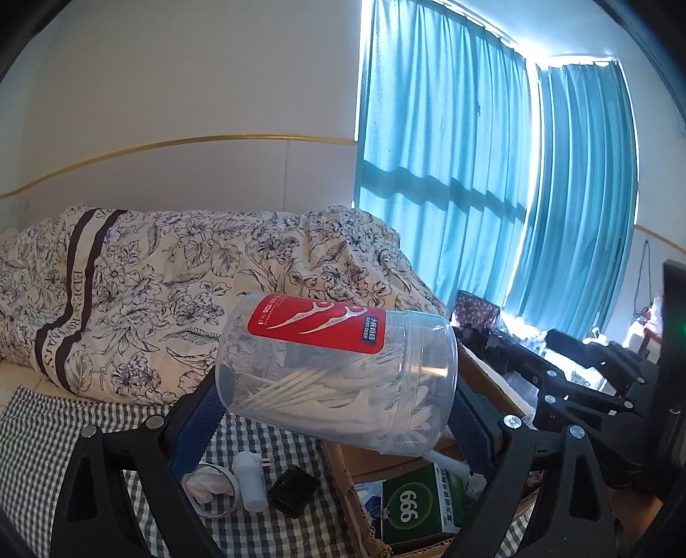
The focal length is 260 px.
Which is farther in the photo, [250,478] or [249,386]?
[250,478]

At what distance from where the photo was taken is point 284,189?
1125 mm

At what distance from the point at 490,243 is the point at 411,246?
728 mm

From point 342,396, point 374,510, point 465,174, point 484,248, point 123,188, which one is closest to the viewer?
point 342,396

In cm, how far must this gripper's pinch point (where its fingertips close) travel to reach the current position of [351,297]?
44.5

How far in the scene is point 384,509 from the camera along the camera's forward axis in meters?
0.23

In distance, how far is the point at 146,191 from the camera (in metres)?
0.92

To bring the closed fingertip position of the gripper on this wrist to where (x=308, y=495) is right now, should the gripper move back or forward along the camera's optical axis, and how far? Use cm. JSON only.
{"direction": "forward", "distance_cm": 15.1}

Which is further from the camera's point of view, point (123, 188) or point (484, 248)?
point (484, 248)

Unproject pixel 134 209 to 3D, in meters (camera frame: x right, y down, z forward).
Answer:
(-0.918, -0.396, 0.928)

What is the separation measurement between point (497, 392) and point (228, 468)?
0.41m

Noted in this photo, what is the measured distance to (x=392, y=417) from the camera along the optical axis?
0.265 feet

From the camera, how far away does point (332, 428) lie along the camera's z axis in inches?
3.37

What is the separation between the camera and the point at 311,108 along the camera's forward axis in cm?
99.5

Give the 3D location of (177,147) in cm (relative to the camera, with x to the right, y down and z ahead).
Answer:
(-69.1, -65.2, 89.4)

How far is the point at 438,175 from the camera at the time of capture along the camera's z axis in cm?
135.9

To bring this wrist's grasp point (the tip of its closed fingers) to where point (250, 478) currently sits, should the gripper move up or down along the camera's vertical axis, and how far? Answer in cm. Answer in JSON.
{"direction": "down", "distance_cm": 21.4}

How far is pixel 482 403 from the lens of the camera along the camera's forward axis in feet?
0.26

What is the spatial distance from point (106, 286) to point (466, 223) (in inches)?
73.06

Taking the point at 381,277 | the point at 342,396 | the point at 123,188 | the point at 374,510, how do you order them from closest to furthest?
the point at 342,396, the point at 374,510, the point at 381,277, the point at 123,188

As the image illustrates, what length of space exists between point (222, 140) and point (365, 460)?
4.046 ft

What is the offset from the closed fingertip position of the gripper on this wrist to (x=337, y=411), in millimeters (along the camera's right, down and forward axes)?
(2, 5, -47)

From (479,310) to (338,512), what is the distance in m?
1.86

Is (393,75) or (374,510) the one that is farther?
(393,75)

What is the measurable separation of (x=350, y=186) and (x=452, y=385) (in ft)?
4.11

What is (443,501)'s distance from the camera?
201 millimetres

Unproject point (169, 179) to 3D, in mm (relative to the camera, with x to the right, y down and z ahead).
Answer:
(-731, -515, 940)
